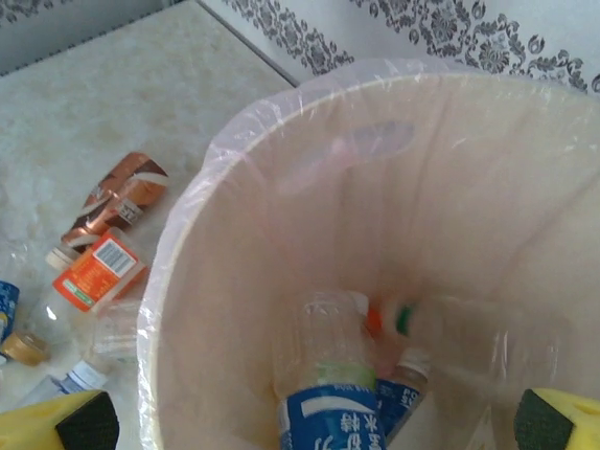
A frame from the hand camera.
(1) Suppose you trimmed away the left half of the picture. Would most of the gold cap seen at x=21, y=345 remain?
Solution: no
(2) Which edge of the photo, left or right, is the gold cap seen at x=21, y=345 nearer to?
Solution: left
